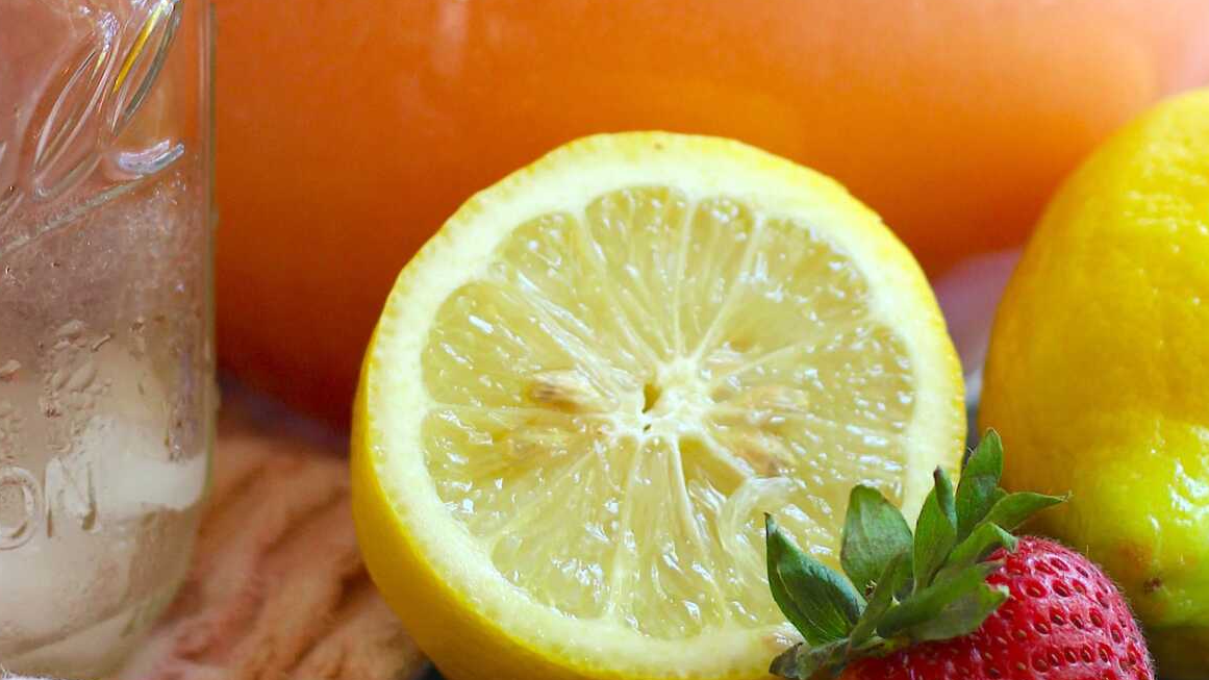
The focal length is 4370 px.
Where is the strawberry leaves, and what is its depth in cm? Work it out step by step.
Pixel: (900, 570)
Edges: (772, 665), (1057, 497)
Size in the image = √((1057 − 772)² + (665 − 497)²) = 331 px
True size ≈ 3.2 cm
Depth = focal length × true size ÷ size in the image = 4370 × 3.2 ÷ 331 = 42.2 cm
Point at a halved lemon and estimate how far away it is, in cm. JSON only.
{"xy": [635, 428], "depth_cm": 44.6}
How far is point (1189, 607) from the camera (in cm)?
43.9
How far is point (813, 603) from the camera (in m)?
0.421
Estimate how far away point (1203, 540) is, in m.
0.437
